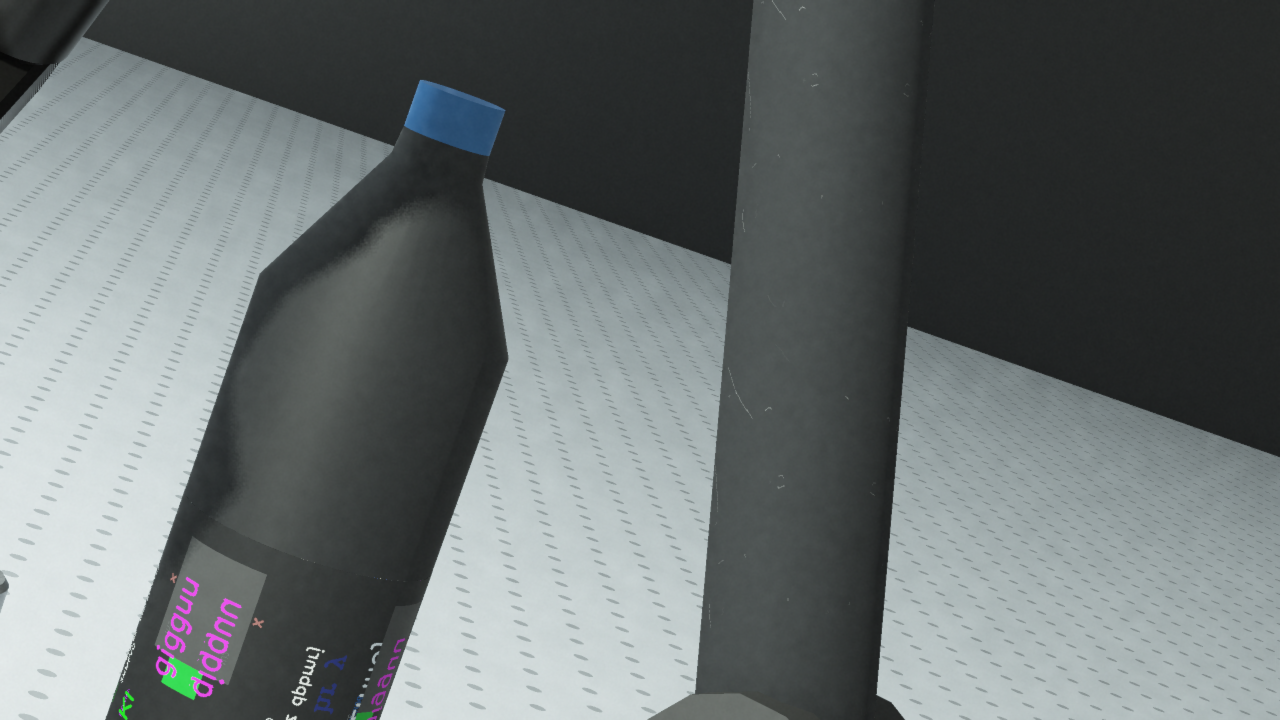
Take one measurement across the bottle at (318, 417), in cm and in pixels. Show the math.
Actual span ~ 8.6 cm
Opposite edges: (221, 384), (468, 470)
Apparent span = sqrt((468 - 221)**2 + (470 - 384)**2) = 262 px
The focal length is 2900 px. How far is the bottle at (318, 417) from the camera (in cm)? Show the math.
Depth = focal length * actual span / apparent span = 2900 * 8.6 / 262 = 95.2 cm
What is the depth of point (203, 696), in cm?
94.5
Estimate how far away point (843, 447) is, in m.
0.700
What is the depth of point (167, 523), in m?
1.583
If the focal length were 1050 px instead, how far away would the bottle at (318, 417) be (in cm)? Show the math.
Depth = focal length * actual span / apparent span = 1050 * 8.6 / 262 = 34.5 cm
